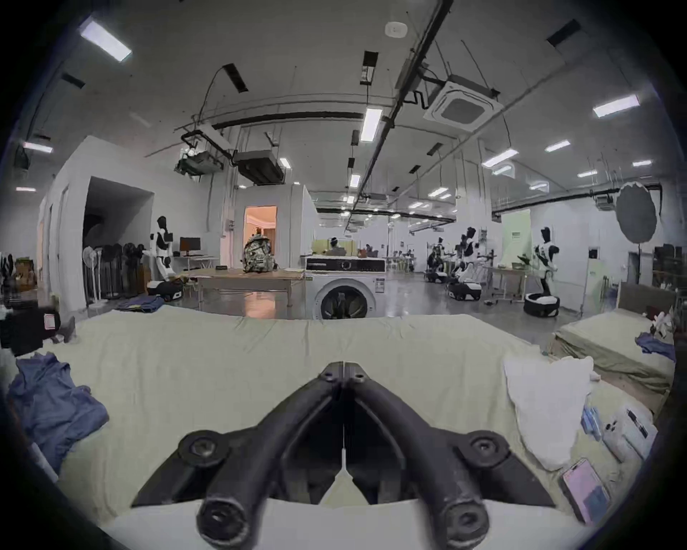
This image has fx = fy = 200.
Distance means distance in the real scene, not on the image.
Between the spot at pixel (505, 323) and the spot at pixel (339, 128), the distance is 708 centimeters.
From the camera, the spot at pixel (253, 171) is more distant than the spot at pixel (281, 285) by 352 centimeters.
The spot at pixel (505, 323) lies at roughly 238 centimeters from the camera.
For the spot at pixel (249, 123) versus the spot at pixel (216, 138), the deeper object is the spot at pixel (249, 123).
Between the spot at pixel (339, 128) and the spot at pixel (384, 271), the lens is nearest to the spot at pixel (384, 271).
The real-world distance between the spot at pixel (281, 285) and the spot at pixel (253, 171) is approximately 508 centimeters.
